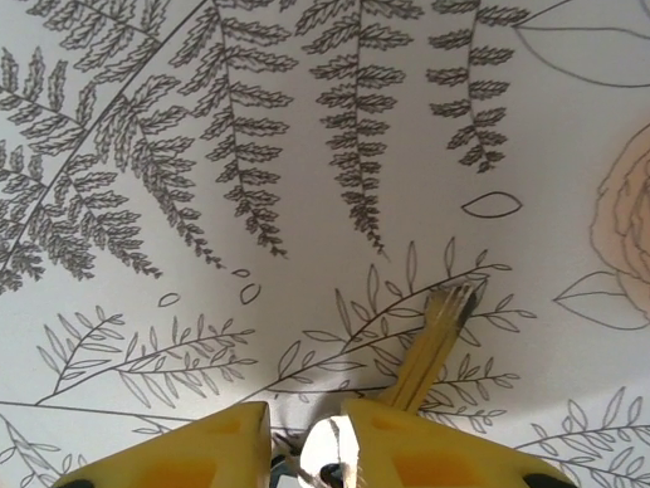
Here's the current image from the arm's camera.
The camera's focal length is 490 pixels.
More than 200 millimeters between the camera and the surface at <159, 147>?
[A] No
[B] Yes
[A]
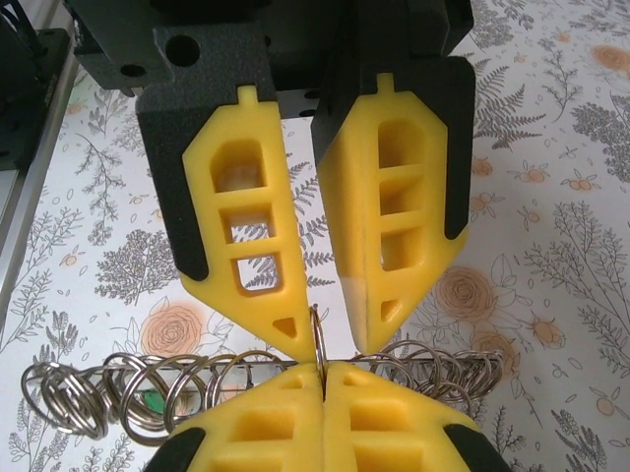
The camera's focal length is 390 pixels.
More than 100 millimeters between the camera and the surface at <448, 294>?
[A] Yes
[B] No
[A]
